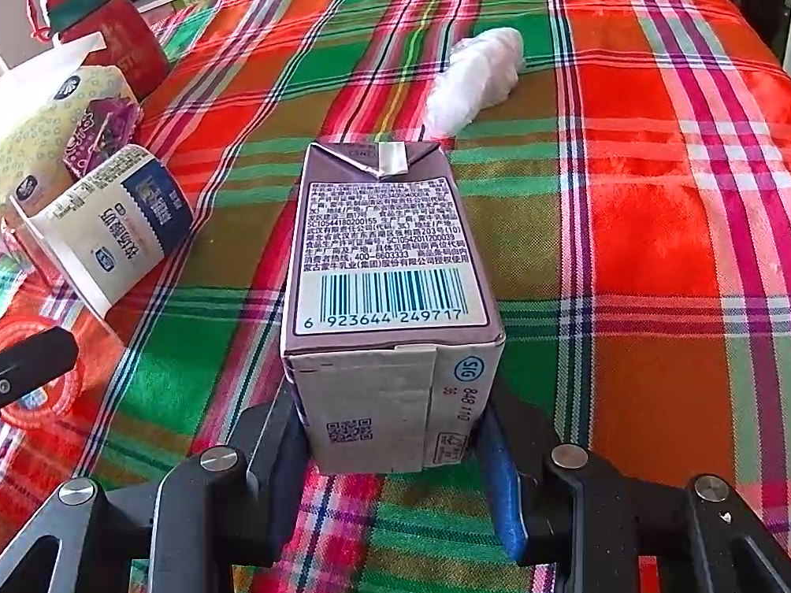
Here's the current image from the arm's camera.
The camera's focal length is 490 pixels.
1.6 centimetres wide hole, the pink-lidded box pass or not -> No
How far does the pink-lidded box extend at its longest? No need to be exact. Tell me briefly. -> Around 8 centimetres, longest side.
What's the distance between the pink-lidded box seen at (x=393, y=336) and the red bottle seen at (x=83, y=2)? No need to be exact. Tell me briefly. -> Estimated: 36 centimetres.
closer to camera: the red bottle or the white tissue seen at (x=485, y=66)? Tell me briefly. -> the white tissue
